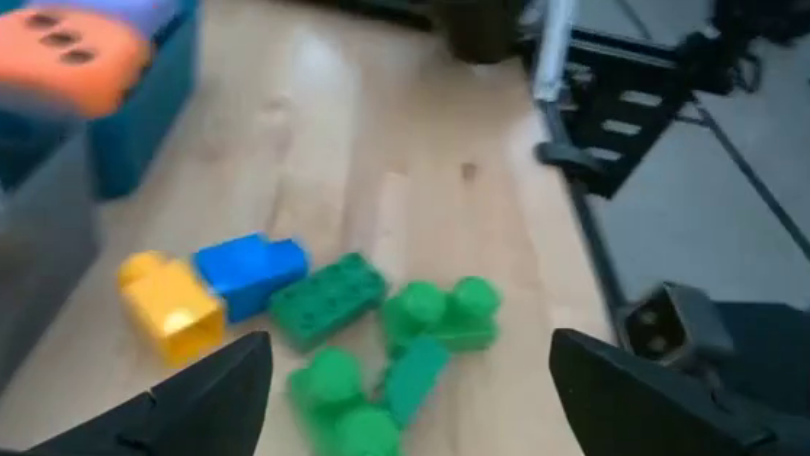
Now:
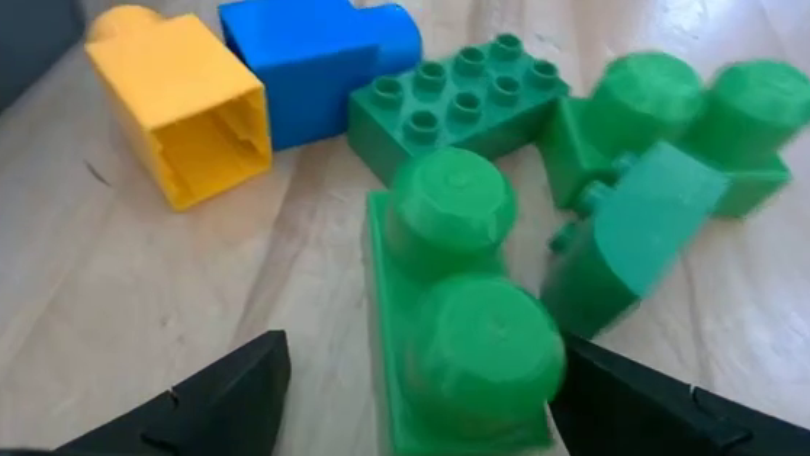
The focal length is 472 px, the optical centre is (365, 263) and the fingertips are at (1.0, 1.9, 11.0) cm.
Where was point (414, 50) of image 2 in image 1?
[303, 268]
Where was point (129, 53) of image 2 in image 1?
[147, 290]
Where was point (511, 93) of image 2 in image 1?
[355, 293]
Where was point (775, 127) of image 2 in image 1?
[478, 315]
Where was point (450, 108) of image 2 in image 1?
[323, 306]
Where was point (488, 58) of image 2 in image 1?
[343, 270]
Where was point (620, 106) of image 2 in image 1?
[405, 312]
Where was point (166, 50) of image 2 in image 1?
[168, 285]
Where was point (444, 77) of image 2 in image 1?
[320, 285]
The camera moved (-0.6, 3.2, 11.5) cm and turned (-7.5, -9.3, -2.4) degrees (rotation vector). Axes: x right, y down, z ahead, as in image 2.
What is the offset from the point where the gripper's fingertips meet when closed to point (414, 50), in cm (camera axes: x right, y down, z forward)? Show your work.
In image 1: (303, 268)
Lens distortion: small
Corrected for the turn = (303, 268) rotated by (7.5, 9.3, 2.4) degrees = (381, 205)
Shift in y = 205 - 50 = 155 px
Pixels from centre = 205 - 263 = -58 px
Depth = (focal length * move down - pixels from centre * move ahead) / shift = (472 * 3.2 - (-58) * 11.5) / 155 = (1510.4 - (-667)) / 155 = 2177.4 / 155 = 14.0 cm
Right of the camera = (x - centre x) * depth / focal length = (414 - 365) * 14.0 / 472 = 1.5 cm
Down from the camera = (y - centre y) * depth / focal length = (50 - 263) * 14.0 / 472 = -6.3 cm
From the fingertips = (right, down, depth) - fingertips = (1.5, -6.3, 14.0) - (1.0, 1.9, 11.0) = (0.5, -8.2, 3.0) cm
Is that point where the fingertips would close? no
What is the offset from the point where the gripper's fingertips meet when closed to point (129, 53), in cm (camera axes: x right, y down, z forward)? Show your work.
In image 1: (147, 290)
Lens distortion: small
Corrected for the turn = (147, 290) rotated by (7.5, 9.3, 2.4) degrees = (234, 221)
Shift in y = 221 - 53 = 168 px
Pixels from centre = 221 - 263 = -42 px
Depth = (focal length * move down - pixels from centre * move ahead) / shift = (472 * 3.2 - (-42) * 11.5) / 168 = (1510.4 - (-483)) / 168 = 1993.4 / 168 = 11.9 cm
Right of the camera = (x - centre x) * depth / focal length = (129 - 365) * 11.9 / 472 = -6.0 cm
Down from the camera = (y - centre y) * depth / focal length = (53 - 263) * 11.9 / 472 = -5.3 cm
From the fingertips = (right, down, depth) - fingertips = (-6.0, -5.3, 11.9) - (1.0, 1.9, 11.0) = (-7.0, -7.2, 0.9) cm
Is that point where the fingertips would close? no
